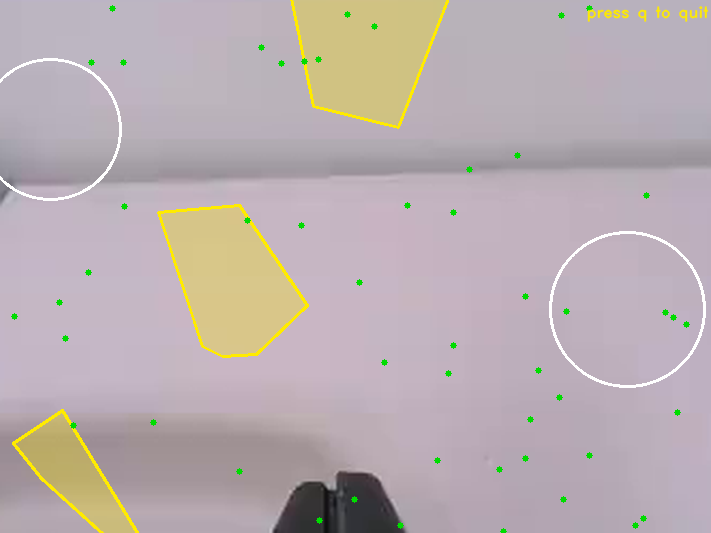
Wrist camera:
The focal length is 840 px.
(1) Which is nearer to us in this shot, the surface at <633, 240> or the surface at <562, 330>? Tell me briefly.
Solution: It looks like the surface at <562, 330> is nearer.
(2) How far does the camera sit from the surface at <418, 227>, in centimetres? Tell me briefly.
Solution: Estimated at 52.1 cm.
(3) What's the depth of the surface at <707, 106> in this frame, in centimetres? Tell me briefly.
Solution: Roughly 58.3 cm.
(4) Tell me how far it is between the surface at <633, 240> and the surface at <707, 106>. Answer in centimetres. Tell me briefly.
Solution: Around 14.5 cm.
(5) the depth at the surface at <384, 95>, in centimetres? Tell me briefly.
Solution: Its depth is about 56.7 cm.
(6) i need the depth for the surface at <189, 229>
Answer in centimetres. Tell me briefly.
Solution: 51.8 cm from the camera.
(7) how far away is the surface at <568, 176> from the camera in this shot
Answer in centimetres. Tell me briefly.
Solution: Its depth is about 57.7 cm.
